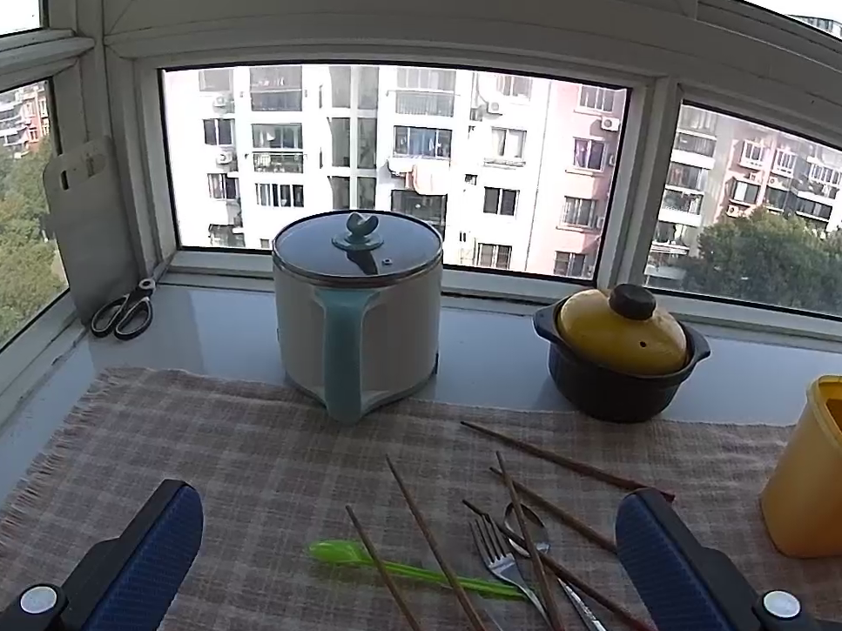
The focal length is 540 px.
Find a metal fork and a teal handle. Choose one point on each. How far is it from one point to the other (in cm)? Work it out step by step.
Metal fork: at (490, 543), depth ≈ 40.2 cm
Teal handle: at (346, 307), depth ≈ 43.9 cm
Gap across the image ≈ 22.1 cm
Depth gap = 43.9 - 40.2 = 3.7 cm
Distance = √(gap across the image² + depth gap²) = √(22.1² + 3.7²) = 22.4 cm
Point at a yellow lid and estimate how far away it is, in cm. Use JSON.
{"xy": [616, 327], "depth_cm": 50.1}
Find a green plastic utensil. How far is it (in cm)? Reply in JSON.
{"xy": [340, 551], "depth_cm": 37.8}
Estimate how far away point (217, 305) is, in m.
0.701
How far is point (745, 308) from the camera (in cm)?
71.0
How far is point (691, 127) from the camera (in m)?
0.590
